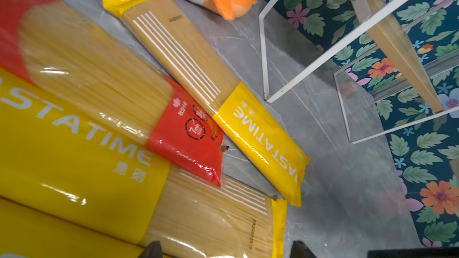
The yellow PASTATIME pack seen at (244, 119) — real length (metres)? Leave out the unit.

0.147

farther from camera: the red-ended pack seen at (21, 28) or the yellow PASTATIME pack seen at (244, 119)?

yellow PASTATIME pack

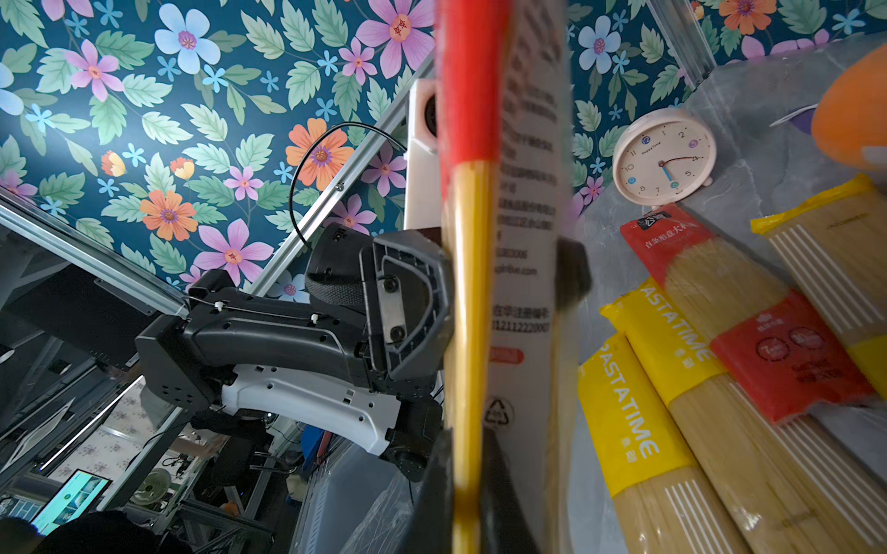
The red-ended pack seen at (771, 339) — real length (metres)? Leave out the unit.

0.265

